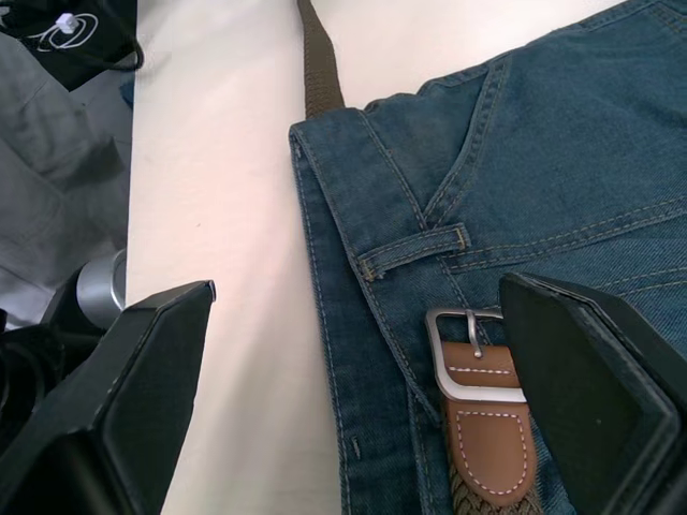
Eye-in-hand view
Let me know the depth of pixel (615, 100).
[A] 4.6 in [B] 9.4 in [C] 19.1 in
[B] 9.4 in
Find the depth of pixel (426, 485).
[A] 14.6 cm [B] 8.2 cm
[A] 14.6 cm
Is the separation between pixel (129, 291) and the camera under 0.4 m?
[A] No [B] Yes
[B] Yes
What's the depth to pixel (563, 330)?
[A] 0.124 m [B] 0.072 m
[B] 0.072 m
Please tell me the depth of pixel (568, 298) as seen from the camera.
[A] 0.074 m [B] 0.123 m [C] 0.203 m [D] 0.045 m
[A] 0.074 m
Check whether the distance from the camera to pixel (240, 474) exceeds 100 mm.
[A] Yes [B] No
[A] Yes
